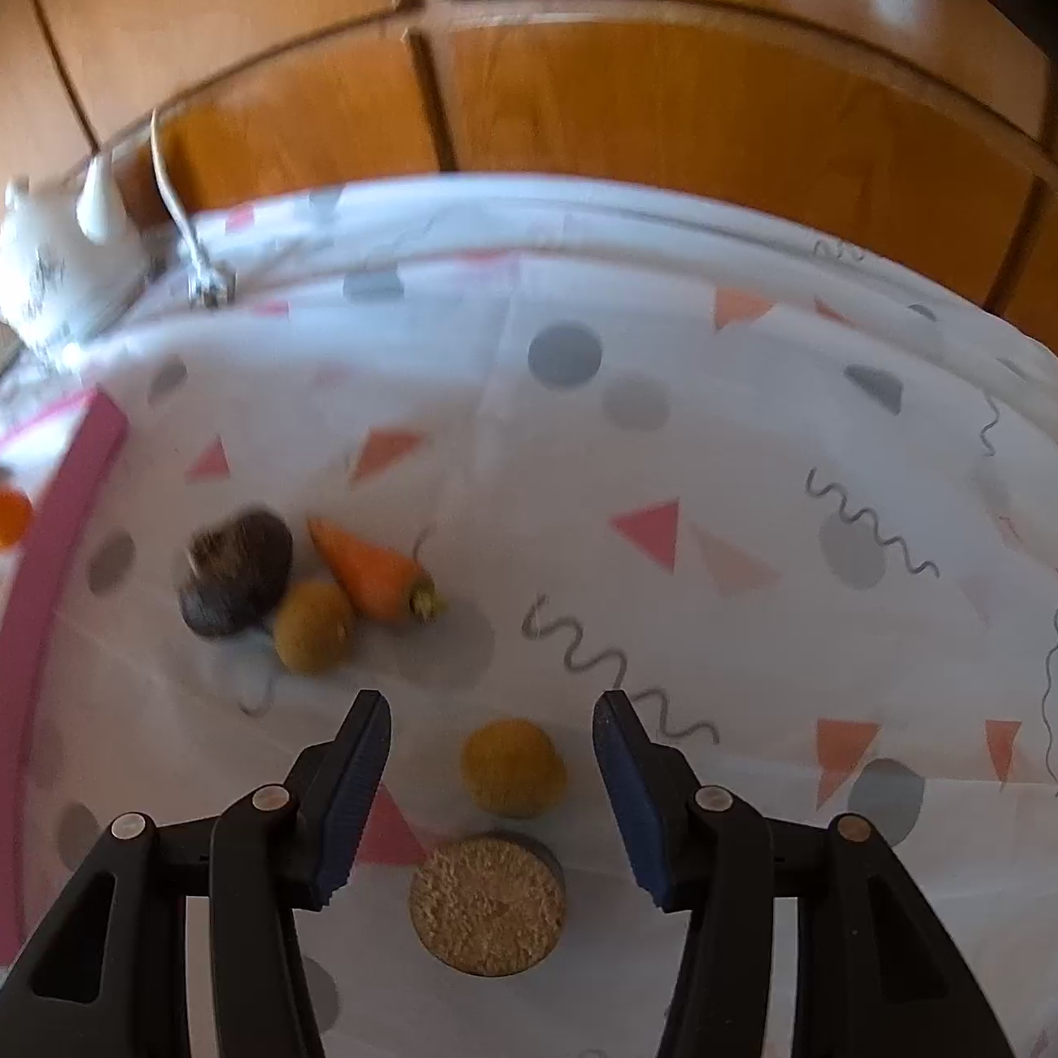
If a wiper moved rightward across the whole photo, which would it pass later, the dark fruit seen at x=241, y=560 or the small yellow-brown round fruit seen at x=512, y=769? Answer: the small yellow-brown round fruit
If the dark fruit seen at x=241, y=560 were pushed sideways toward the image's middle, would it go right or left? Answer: right
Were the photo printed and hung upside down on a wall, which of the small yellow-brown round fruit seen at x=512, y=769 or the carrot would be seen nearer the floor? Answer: the carrot
